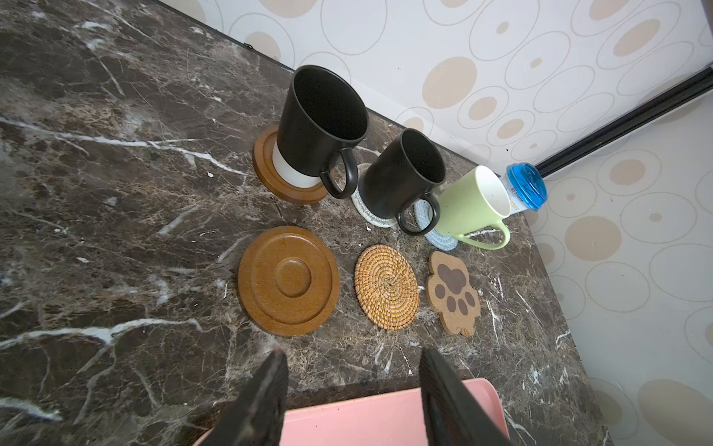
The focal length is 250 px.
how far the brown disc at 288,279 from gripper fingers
0.184 m

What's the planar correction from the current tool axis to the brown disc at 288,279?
0.066 m left, 0.081 m down

